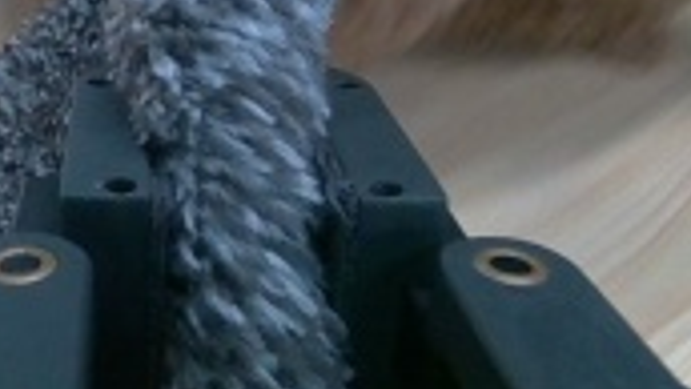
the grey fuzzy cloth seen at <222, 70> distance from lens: 9 centimeters.
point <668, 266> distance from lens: 27 centimeters.
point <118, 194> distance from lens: 8 centimeters.
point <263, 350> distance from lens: 8 centimeters.
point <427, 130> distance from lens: 27 centimeters.
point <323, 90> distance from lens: 10 centimeters.
